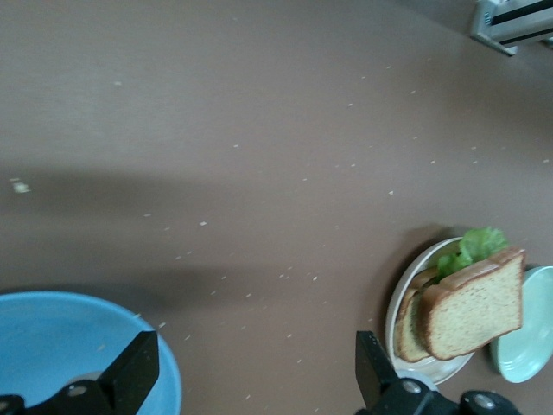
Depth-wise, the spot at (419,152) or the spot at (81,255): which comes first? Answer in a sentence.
The spot at (81,255) sits closer.

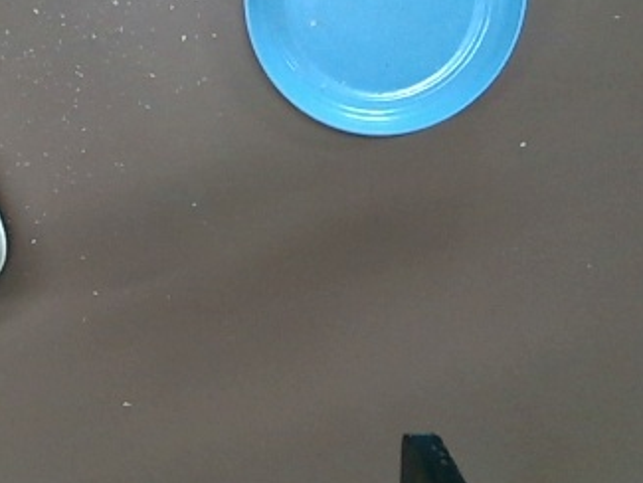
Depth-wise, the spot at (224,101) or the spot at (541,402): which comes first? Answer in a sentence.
The spot at (224,101) sits closer.

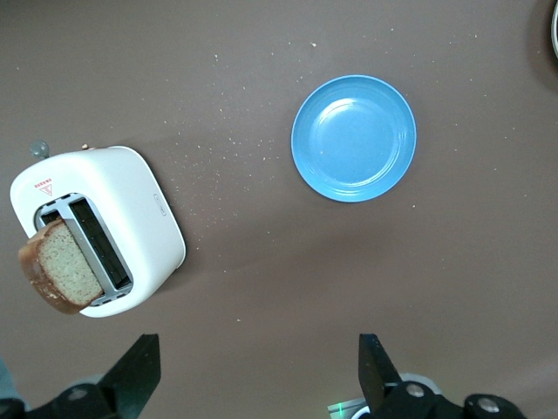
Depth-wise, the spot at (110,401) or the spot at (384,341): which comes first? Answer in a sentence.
The spot at (110,401) sits closer.

